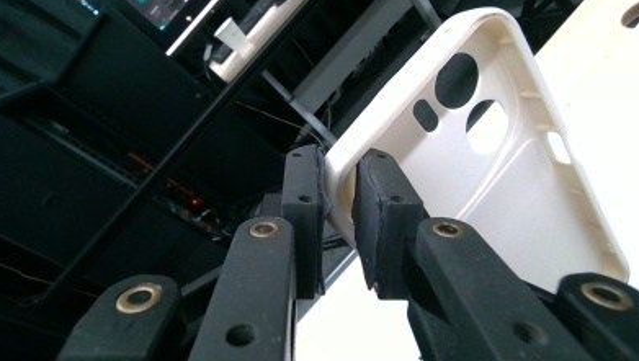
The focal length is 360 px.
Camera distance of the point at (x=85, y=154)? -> 1.50m
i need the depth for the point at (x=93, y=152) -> 1.53m
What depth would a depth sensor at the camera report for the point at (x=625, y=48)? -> 0.35m
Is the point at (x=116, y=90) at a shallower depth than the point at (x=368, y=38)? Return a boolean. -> true
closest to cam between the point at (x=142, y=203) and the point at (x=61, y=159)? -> the point at (x=142, y=203)
